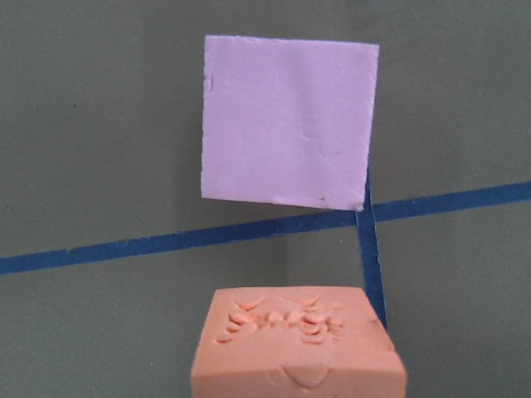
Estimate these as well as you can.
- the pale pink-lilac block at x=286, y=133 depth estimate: 143 mm
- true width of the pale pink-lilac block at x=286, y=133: 62 mm
